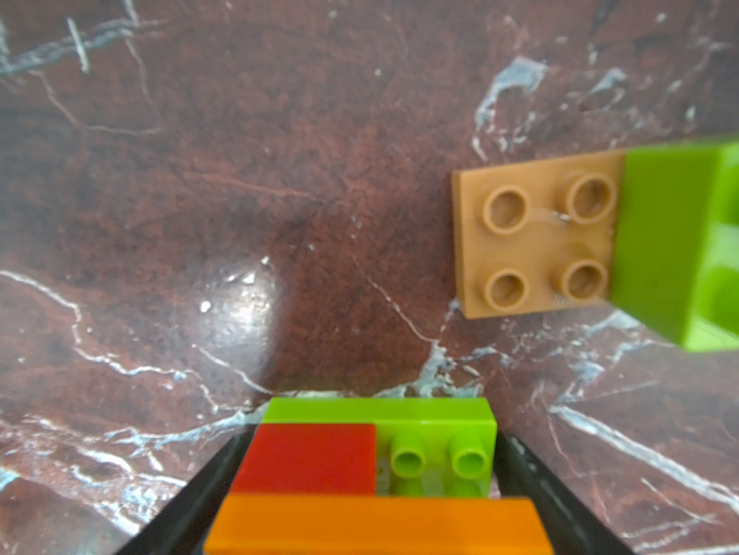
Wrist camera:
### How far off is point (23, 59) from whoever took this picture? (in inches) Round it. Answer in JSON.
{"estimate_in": 3}

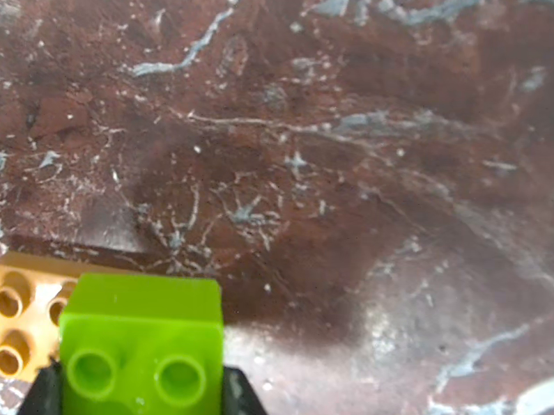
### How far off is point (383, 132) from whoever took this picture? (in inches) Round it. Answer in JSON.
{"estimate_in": 5}

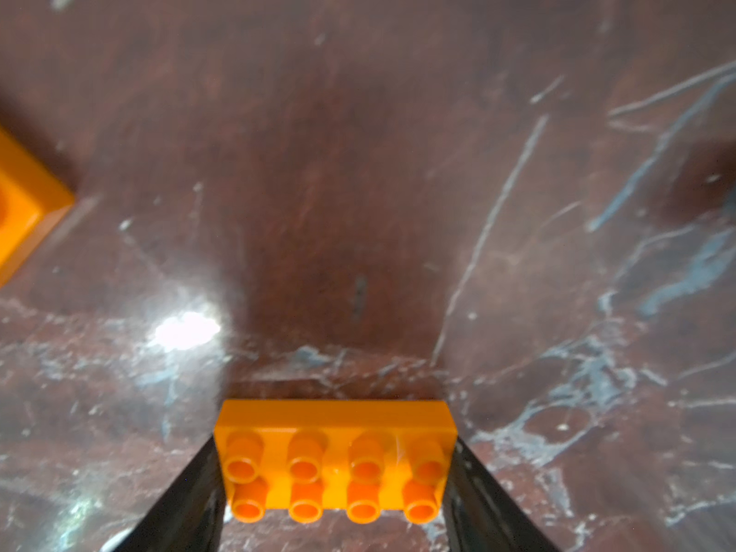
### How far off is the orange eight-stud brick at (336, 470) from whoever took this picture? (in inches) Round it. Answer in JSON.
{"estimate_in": 3}

